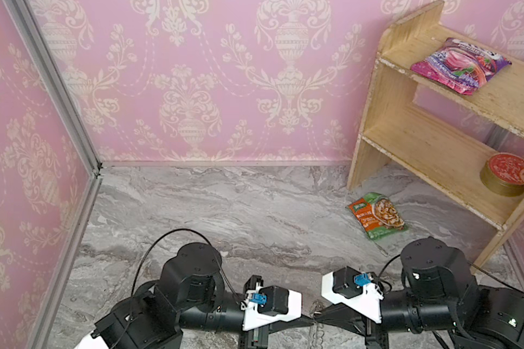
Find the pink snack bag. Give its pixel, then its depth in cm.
(460, 66), 76.3 cm
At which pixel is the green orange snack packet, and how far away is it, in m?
(375, 214), 1.095 m
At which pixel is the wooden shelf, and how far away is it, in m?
(450, 114), 1.080 m
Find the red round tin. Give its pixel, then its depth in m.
(505, 175), 0.863 m
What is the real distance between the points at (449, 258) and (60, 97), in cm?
101.2
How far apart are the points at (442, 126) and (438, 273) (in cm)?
67.2
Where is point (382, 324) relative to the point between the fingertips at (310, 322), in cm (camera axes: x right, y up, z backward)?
9.1, 1.2, 4.7
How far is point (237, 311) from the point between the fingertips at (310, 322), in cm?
11.9
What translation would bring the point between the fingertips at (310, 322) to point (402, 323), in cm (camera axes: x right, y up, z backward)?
11.5, 1.6, 5.9
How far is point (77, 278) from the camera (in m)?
0.99
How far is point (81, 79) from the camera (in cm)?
105.5
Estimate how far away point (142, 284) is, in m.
0.53
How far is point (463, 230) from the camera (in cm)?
107.5
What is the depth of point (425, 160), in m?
0.95
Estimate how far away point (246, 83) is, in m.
1.06
